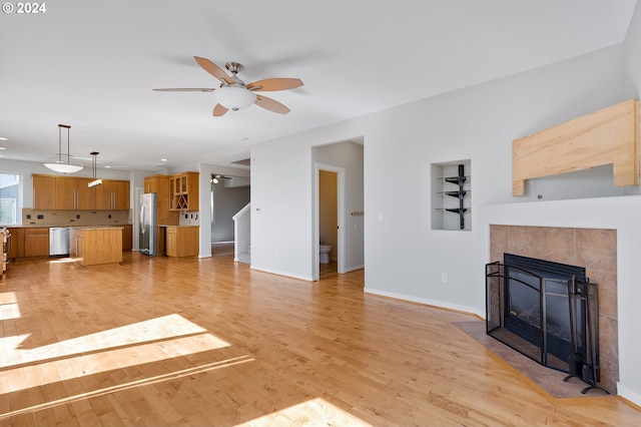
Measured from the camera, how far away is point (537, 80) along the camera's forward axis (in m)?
3.20

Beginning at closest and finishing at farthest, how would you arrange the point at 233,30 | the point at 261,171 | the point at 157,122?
the point at 233,30, the point at 157,122, the point at 261,171

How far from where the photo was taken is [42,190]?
8.62 metres

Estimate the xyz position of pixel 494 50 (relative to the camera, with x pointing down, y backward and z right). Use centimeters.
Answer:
(-149, -287, 159)

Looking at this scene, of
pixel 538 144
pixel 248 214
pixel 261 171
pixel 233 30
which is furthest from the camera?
pixel 248 214

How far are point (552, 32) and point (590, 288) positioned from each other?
6.75 feet

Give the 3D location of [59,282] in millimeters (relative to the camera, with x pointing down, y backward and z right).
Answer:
(1192, -5445, -4535)

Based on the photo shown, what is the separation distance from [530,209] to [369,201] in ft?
7.17

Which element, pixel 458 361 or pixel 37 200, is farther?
pixel 37 200

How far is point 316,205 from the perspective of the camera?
5.55m

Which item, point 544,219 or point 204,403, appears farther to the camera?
point 544,219

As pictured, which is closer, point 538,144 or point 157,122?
point 538,144

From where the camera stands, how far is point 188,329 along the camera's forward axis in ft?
10.6

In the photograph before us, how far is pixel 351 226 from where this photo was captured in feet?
20.6

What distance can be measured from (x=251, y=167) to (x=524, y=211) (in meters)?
5.20

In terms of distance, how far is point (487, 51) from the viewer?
288 centimetres

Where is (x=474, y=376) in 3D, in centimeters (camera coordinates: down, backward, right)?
(119, -229, 112)

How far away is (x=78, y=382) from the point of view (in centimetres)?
222

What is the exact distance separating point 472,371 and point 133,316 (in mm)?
3556

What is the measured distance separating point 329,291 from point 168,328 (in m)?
2.28

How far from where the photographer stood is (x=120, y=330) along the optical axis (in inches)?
126

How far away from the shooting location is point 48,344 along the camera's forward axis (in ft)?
9.38

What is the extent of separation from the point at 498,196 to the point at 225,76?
303 cm
